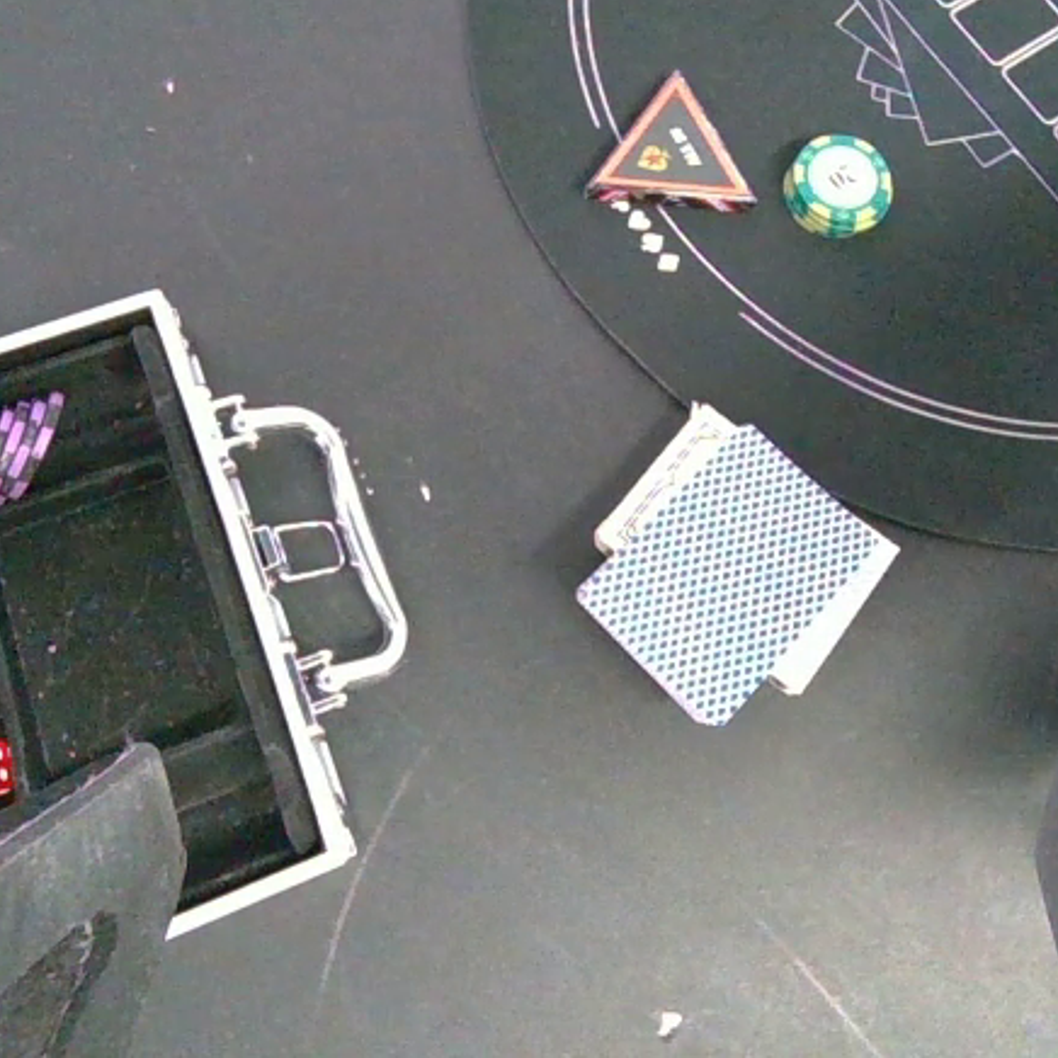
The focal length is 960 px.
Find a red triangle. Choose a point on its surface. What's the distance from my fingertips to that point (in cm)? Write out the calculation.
Where the fingertips would meet: pixel (607, 813), depth ~ 9.6 cm
Red triangle: pixel (673, 158), depth ~ 38.5 cm
Forward = object depth - fingertip depth = 38.5 - 9.6 = 28.9 cm
Right of the fingertips ~ 2.8 cm
Down from the fingertips ~ -16.4 cm
Straight-line distance = sqrt(forward**2 + right**2 + down**2) = sqrt(28.9**2 + 2.8**2 + (-16.4)**2) = 33.3 cm
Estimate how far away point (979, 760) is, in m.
0.35
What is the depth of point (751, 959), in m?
0.32
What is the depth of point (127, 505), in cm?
33.8
